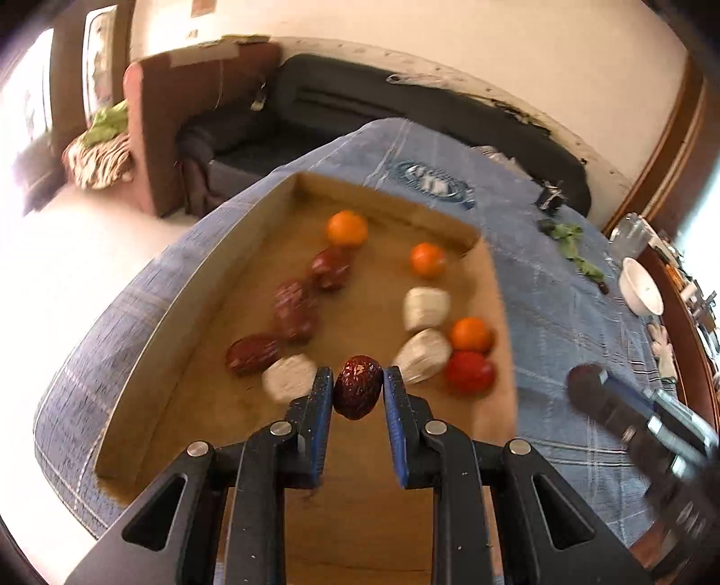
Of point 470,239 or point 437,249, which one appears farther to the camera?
point 470,239

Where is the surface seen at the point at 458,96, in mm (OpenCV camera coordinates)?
(492, -1016, 1018)

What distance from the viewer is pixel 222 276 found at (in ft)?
0.574

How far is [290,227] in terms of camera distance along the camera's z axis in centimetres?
24.6

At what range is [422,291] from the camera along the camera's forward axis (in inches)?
7.69

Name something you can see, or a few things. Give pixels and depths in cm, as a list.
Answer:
- shallow cardboard tray (153, 344): 11.5 cm
- dark sofa (405, 107): 108.7 cm

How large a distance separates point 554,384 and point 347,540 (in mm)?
230

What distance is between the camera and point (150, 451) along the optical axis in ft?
0.343

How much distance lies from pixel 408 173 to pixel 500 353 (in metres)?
0.327

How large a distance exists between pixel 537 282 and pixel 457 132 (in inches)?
44.68

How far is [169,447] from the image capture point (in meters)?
0.110

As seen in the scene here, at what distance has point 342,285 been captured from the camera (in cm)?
19.7

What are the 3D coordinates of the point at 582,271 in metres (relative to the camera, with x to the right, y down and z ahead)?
(0.395, -0.055, 0.369)

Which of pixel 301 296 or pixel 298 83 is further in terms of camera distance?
pixel 298 83

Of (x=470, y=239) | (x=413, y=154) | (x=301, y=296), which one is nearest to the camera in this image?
(x=301, y=296)

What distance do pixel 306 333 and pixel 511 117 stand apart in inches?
59.37

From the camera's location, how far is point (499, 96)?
1033 mm

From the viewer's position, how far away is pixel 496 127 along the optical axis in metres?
1.016
